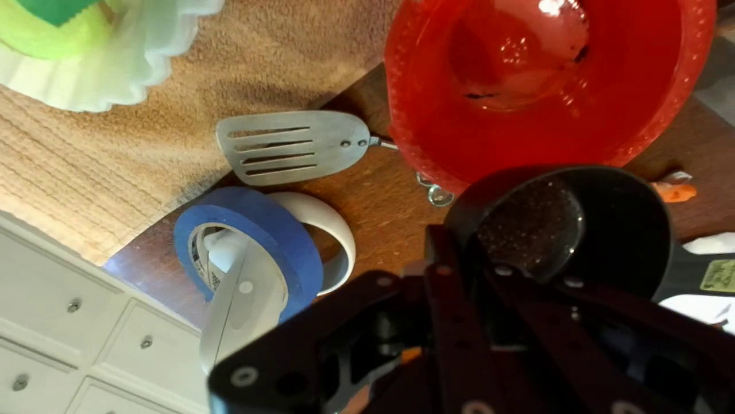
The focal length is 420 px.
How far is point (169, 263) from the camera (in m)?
0.357
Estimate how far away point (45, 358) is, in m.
1.185
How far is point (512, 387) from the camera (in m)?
0.084
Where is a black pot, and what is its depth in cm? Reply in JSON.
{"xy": [629, 229], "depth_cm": 16.8}
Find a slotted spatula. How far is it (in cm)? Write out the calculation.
Position in the image: (293, 147)
Endpoints: (223, 153), (378, 138)
Apparent size = √((378 - 223)² + (153 - 138)²) = 156 px
Real size ≈ 9.4 cm
Distance from the camera = focal length × real size / apparent size = 420 × 9.4 / 156 = 25.3 cm
